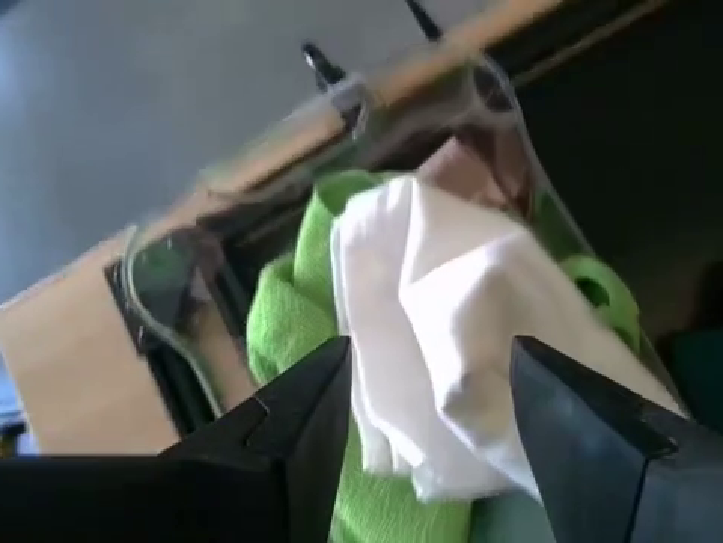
Q1. distance camera the spot at pixel (101, 293)
No need to be exact.
A1. Somewhere near 33 centimeters.

Q2. Checking: how far is the spot at pixel (677, 273) from my camera right now? No need to be exact.
A2. The spot at pixel (677, 273) sits about 25 centimeters away.

Q3. Need depth of the spot at pixel (366, 41) from the camera. No need to be exact.
A3. Looks like 29 centimeters.

Q4. Guess how far the spot at pixel (722, 340) is from the lens. No need to be exact.
A4. It's roughly 23 centimeters from the lens.

Q5. The spot at pixel (692, 193) and the spot at pixel (648, 424): which one is nearer to the camera?
A5. The spot at pixel (648, 424) sits closer.

Q6. What depth would a depth sensor at the camera report for the spot at pixel (199, 371)? No need to be exact.
A6. Estimated at 31 centimeters.

